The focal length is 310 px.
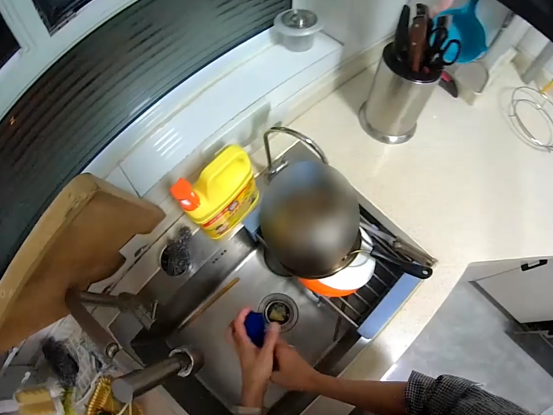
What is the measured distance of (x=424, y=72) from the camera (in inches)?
21.21

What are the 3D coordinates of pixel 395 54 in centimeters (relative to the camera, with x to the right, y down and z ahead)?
(22.8, -31.7, 54.0)

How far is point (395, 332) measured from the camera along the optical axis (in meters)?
0.58

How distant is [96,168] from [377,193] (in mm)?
659

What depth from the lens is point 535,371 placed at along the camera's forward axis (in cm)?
110.9

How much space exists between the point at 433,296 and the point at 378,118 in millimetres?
459

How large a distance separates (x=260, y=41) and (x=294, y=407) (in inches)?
32.60

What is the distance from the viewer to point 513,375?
113.8 cm

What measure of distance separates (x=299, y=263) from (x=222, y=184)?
9.29 inches

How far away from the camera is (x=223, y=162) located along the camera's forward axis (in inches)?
19.54

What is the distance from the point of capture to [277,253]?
673 mm

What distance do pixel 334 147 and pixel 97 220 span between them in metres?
0.58

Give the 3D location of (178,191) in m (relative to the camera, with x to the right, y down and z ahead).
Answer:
(-0.151, -0.024, 0.457)

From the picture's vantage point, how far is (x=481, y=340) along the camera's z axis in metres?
1.21

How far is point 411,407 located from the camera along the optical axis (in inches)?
12.43

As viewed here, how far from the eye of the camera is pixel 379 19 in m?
0.72

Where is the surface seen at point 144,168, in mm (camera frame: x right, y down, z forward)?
(-1016, -292, 2186)
